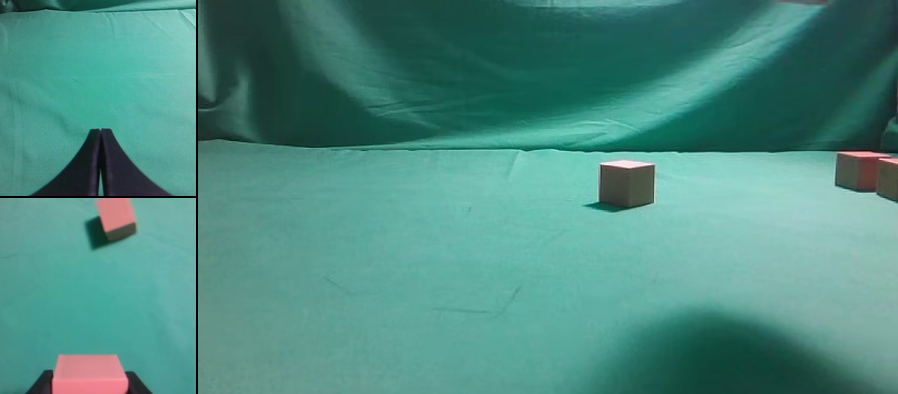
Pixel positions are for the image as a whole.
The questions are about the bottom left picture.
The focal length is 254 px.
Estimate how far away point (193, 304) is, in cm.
24.6
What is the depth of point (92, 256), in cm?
26.7
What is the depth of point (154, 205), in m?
0.254
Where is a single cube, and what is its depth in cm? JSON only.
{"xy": [115, 217], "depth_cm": 23.5}
